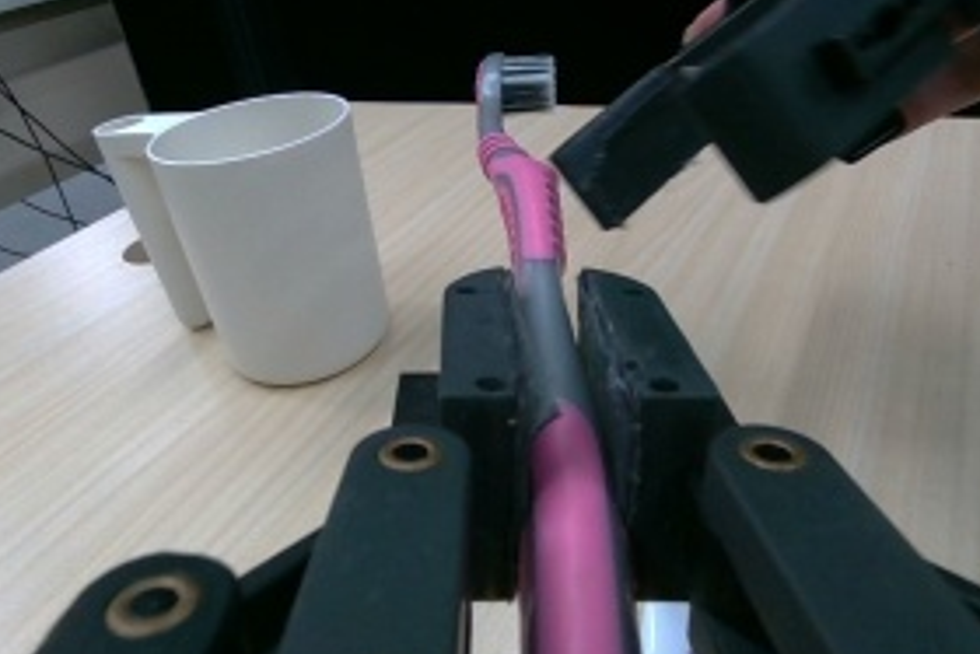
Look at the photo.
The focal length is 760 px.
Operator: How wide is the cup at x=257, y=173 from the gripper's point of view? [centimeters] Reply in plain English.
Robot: The true width of the cup at x=257, y=173 is 6.6 cm.
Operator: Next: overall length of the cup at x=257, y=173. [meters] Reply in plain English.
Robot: The length of the cup at x=257, y=173 is about 0.116 m.
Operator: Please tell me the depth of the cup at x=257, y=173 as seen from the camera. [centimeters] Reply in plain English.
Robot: The camera sees the cup at x=257, y=173 at a depth of 25.2 cm.
